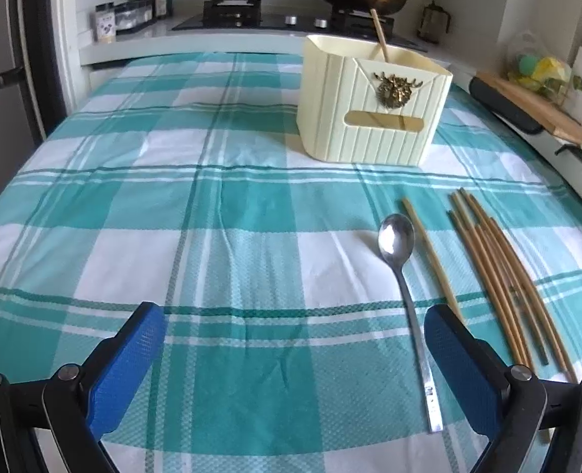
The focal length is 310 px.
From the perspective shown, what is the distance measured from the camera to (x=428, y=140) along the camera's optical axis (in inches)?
13.40

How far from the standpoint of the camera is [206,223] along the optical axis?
0.864ft

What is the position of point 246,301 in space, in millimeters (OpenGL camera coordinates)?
(-31, -46, -215)

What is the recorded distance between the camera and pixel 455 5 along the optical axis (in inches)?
34.14

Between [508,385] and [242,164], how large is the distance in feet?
1.038

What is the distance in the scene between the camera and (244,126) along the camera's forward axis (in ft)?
1.292

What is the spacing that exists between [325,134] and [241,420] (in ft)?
0.933

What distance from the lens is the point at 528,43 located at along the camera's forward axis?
0.649 meters

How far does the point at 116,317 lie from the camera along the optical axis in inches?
7.47

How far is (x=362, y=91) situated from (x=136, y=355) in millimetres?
300

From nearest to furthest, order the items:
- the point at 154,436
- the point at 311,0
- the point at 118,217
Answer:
the point at 154,436, the point at 118,217, the point at 311,0

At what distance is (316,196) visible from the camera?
30.4 centimetres

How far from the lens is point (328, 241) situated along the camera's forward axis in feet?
0.863

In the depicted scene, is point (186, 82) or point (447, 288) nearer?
point (447, 288)

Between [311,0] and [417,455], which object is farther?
[311,0]

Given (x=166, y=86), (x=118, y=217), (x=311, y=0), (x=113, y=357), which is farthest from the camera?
(x=311, y=0)

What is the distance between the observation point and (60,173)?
29.3cm

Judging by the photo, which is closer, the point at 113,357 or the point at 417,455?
the point at 113,357

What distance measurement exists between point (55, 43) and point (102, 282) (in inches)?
28.64

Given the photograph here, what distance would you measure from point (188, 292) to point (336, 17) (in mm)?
1065

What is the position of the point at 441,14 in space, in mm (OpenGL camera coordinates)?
(623, 896, -926)

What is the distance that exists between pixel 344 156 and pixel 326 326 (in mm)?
209

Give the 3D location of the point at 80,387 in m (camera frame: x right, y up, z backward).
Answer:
(-0.055, -0.041, -0.061)
